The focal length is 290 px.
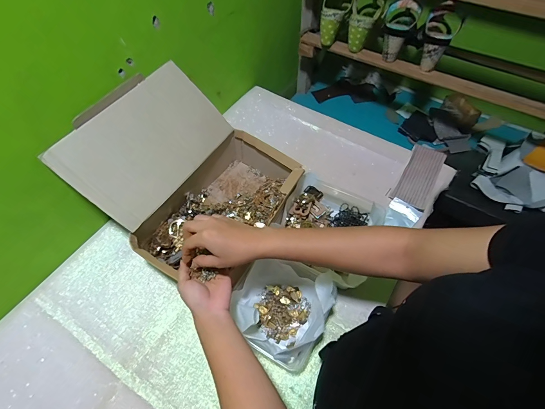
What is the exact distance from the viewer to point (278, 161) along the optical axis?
2.107ft

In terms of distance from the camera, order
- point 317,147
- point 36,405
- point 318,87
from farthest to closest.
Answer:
1. point 318,87
2. point 317,147
3. point 36,405

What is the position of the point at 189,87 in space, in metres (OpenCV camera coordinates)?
(-0.178, -0.250, 0.617)

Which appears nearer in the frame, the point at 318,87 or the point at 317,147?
the point at 317,147

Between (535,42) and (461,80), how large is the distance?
0.307 meters

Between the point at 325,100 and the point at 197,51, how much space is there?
0.590 m

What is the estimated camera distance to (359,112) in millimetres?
1093

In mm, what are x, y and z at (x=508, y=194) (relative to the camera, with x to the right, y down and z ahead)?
(677, -27, 824)

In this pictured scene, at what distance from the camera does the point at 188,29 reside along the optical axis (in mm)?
616

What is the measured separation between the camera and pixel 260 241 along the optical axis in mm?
400

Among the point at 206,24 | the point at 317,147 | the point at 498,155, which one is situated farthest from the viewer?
the point at 498,155

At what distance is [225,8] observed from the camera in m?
0.683

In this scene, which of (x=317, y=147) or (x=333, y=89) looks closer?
(x=317, y=147)

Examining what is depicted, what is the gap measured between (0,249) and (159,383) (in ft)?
1.168

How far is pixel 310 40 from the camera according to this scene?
2.848ft

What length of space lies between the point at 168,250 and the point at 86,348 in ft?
0.724

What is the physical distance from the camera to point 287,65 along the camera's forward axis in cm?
107.0

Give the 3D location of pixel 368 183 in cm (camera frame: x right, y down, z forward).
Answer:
(24.0, -5.3, 72.0)

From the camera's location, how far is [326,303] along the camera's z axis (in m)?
0.487

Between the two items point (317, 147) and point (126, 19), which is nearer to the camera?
point (126, 19)

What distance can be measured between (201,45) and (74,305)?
24.32 inches

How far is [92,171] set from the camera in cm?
51.8

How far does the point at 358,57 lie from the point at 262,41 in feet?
0.996
